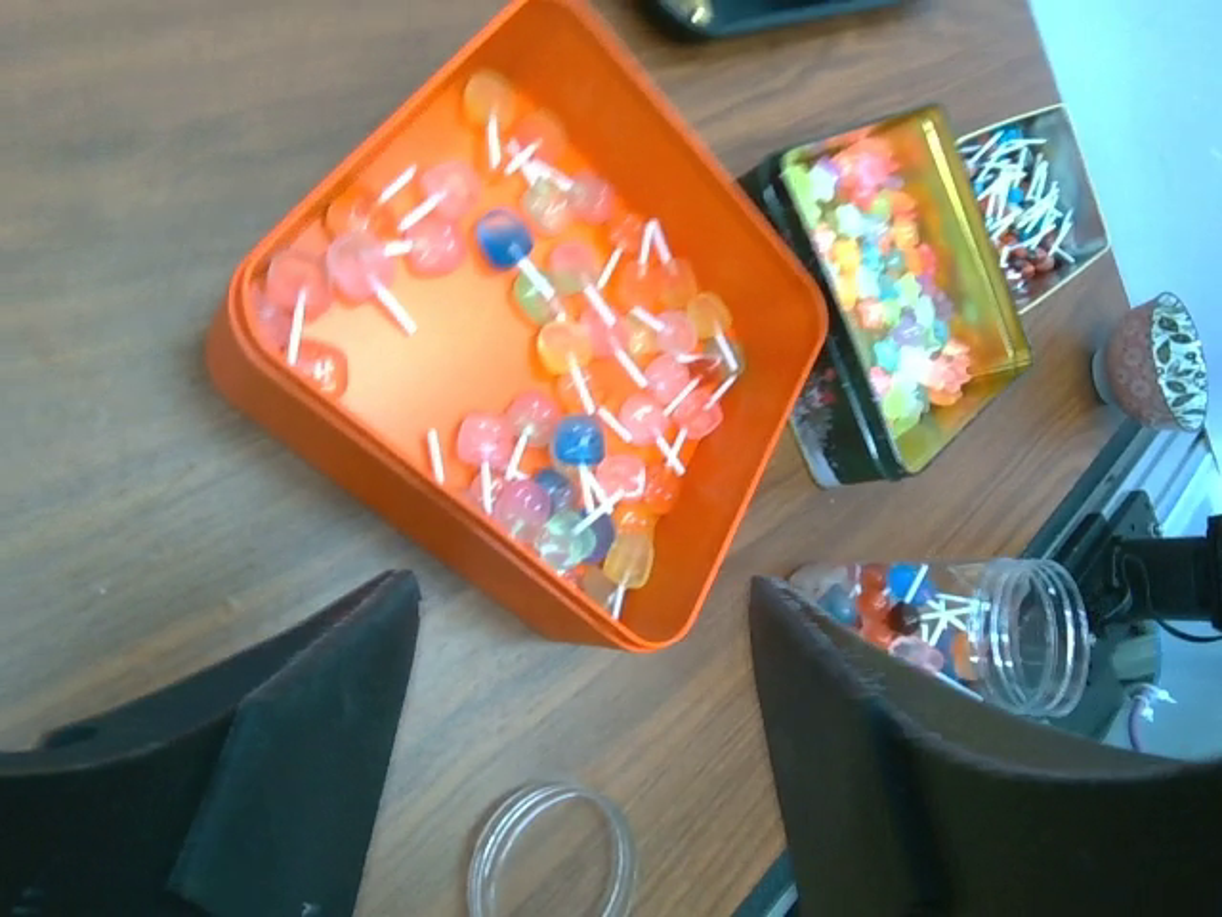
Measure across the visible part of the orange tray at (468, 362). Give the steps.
True size ≈ 19.3 cm
Opposite edges: (401, 529), (698, 140)
Apparent size = sqrt((698 - 401)^2 + (529 - 140)^2) = 489 px
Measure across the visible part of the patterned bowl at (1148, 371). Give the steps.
True size ≈ 9.9 cm
Opposite edges: (1149, 302), (1149, 426)
Apparent size = 426 - 302 = 124 px
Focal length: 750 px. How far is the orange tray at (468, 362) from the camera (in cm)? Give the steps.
Depth = focal length * true size / apparent size = 750 * 19.3 / 489 = 29.6 cm
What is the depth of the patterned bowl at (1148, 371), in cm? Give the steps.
Depth = focal length * true size / apparent size = 750 * 9.9 / 124 = 59.9 cm
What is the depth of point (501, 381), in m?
0.298
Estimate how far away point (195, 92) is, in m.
0.247
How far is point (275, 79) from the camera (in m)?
0.264
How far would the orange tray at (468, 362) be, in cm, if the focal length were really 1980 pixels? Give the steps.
Depth = focal length * true size / apparent size = 1980 * 19.3 / 489 = 78.1 cm
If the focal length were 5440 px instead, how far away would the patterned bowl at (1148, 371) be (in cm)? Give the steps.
Depth = focal length * true size / apparent size = 5440 * 9.9 / 124 = 434.3 cm
